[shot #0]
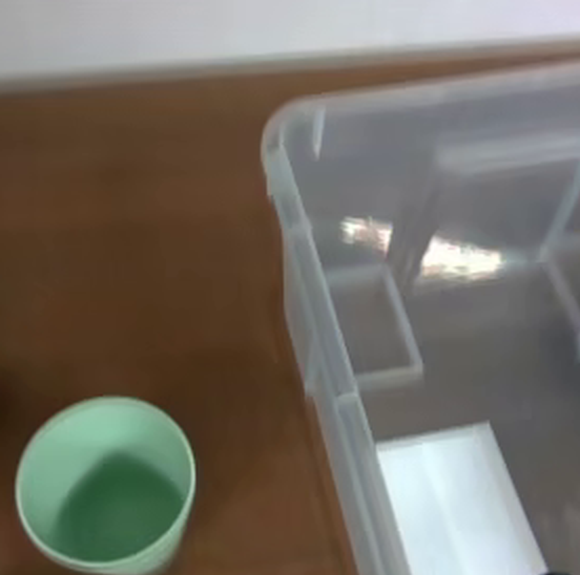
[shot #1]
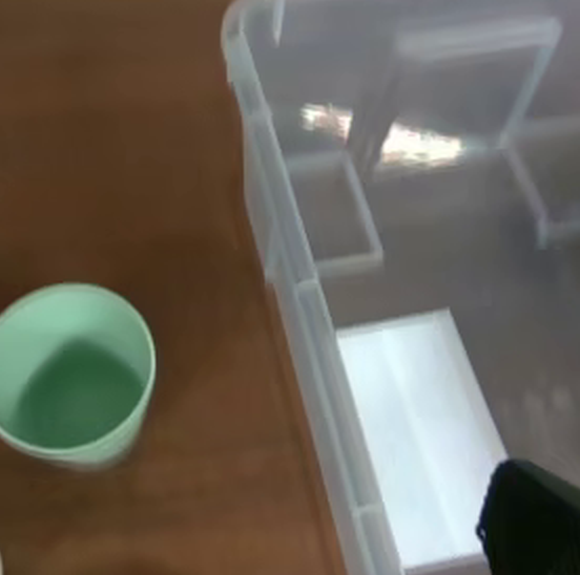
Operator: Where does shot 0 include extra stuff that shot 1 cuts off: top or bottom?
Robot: Top
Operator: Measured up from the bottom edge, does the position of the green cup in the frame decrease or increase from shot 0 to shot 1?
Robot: Increase
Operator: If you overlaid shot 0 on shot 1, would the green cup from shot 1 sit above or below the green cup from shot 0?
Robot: Above
